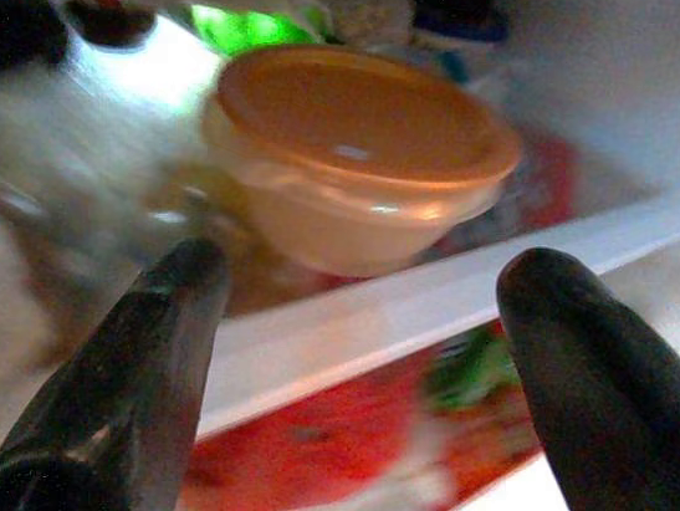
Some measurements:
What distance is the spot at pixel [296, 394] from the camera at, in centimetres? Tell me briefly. The range from the camera to the spot at pixel [296, 394] is 16.6 centimetres.
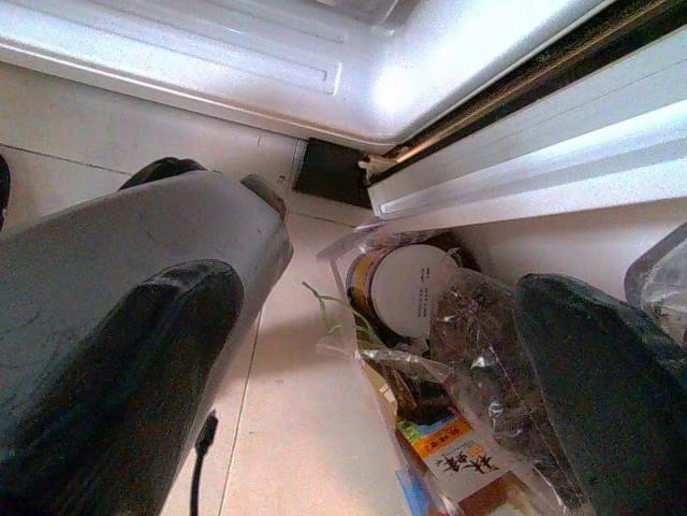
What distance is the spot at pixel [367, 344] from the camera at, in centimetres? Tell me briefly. The range from the camera to the spot at pixel [367, 344] is 57.2 centimetres.
